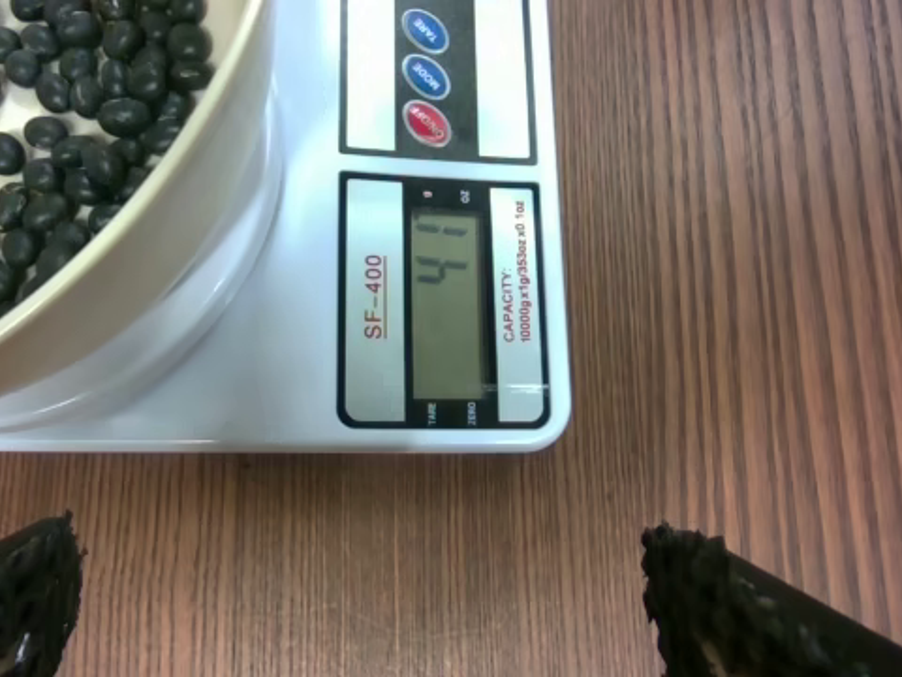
alignment move for the bowl at pixel column 94, row 283? (in centimeters) Digits only. Use signs: + is right and up.
Answer:
-3.5, +4.4
Is the gripper going to be short of the scale at pixel column 282, row 358 even after moving 10 centimeters in the direction it points? (Y/N)
Answer:
N
What side-to-side motion aligns the claw with the scale at pixel column 282, row 358? (in centimeters) Digits only. Count right as positive.
Answer:
-2.3
